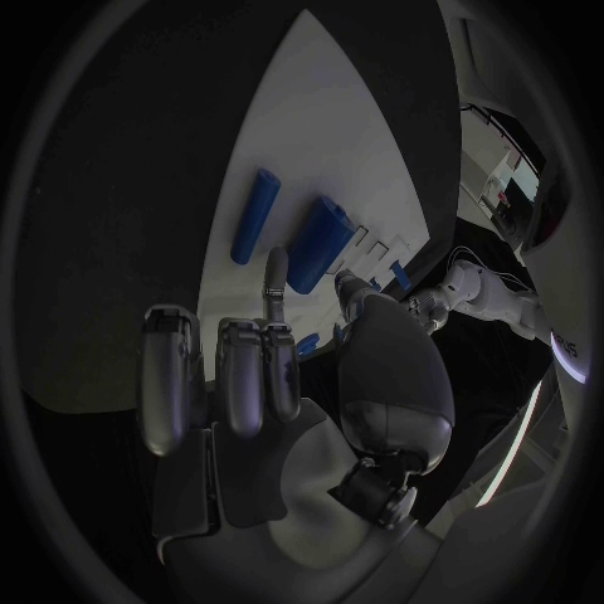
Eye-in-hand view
<question>I need to know if the thin blue bar at 256,217 is closer than 200 mm to the camera.</question>
<answer>Yes</answer>
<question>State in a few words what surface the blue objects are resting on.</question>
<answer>A white tabletop</answer>
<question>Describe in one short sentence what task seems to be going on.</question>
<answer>A robot hand is reaching toward blue parts on a table.</answer>
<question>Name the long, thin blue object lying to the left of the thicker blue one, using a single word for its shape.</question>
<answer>Cylinder</answer>
<question>Is the wide blue block at 322,242 located more distant from the camera compared to the spot at 186,206?</question>
<answer>Yes</answer>
